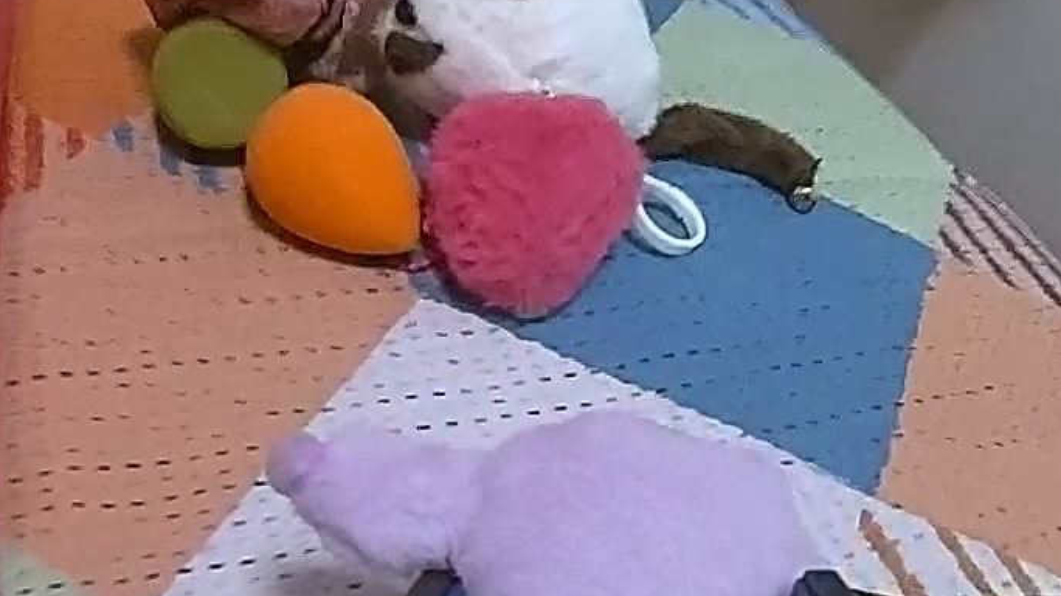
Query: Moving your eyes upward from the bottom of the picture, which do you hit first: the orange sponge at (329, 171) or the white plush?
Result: the orange sponge
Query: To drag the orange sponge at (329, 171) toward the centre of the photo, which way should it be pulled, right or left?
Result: right
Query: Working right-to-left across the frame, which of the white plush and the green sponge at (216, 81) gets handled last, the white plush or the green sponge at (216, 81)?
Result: the green sponge
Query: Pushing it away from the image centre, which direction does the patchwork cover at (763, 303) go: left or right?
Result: right
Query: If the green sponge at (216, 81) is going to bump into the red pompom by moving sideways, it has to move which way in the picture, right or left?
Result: right
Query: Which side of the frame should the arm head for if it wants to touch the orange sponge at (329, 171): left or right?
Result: left
